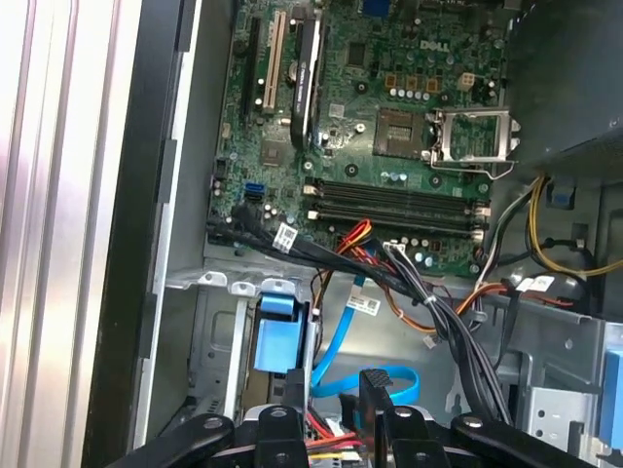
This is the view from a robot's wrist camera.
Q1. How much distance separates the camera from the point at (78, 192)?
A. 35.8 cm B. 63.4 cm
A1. A.

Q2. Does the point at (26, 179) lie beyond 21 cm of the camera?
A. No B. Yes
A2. B.

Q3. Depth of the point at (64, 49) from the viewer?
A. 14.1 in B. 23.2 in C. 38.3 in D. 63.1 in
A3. A.

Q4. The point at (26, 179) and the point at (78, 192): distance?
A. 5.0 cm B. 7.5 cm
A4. A.

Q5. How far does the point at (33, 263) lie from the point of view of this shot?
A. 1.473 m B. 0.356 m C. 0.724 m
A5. B.

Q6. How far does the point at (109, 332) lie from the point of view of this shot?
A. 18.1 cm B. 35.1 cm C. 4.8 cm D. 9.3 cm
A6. A.

